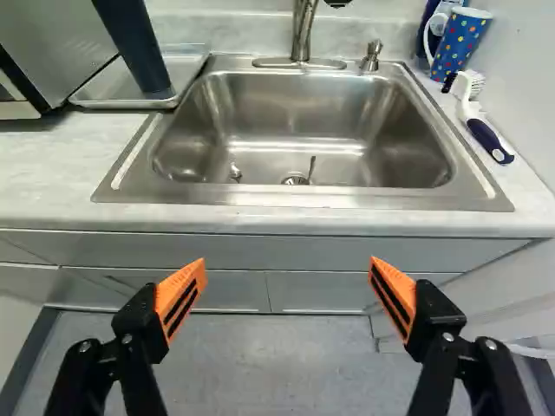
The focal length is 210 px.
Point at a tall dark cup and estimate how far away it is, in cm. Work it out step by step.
Position in the image: (133, 42)
Opposite edges: (119, 54), (155, 36)
Apparent span = √((155 - 119)² + (54 - 36)²) = 40 px
Actual span ≈ 8.0 cm
Depth = focal length · actual span / apparent span = 210 · 8.0 / 40 = 42.0 cm
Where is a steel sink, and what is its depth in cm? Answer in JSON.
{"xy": [299, 131], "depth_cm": 66.7}
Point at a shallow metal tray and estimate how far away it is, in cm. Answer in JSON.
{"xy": [182, 68], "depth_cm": 54.9}
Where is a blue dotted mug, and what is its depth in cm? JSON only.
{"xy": [460, 42], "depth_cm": 45.5}
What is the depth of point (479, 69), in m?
0.46
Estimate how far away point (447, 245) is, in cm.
33.9
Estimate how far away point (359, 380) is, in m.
0.86
